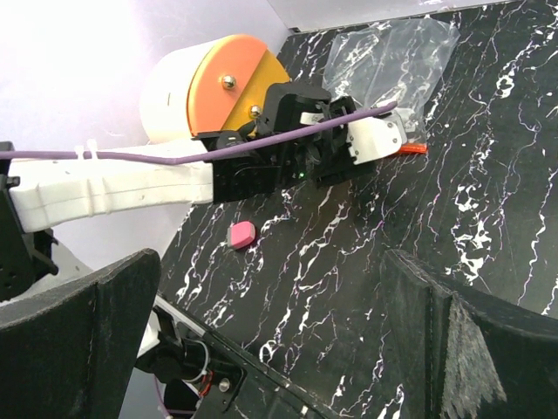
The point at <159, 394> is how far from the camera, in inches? 25 in
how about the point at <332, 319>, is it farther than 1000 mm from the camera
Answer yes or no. no
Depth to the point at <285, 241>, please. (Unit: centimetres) 65 cm
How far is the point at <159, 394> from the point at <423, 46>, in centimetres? 77 cm
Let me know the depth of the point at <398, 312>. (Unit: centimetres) 13 cm
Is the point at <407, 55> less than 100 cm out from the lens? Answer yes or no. yes
